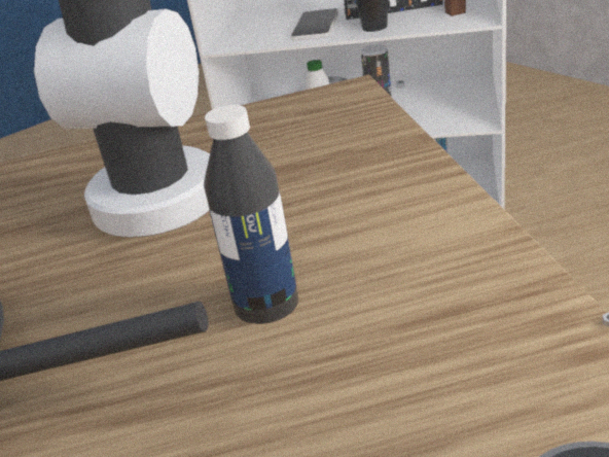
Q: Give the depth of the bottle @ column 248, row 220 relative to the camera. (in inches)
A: approximately 20.9 inches
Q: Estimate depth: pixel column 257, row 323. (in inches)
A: approximately 23.0 inches
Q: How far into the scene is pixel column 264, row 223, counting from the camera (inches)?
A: approximately 21.2 inches
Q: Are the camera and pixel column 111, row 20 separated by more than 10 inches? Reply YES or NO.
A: YES
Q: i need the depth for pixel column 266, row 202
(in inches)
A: approximately 21.0 inches
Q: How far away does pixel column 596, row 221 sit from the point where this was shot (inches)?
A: approximately 81.6 inches
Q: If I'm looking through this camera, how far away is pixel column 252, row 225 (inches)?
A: approximately 21.1 inches
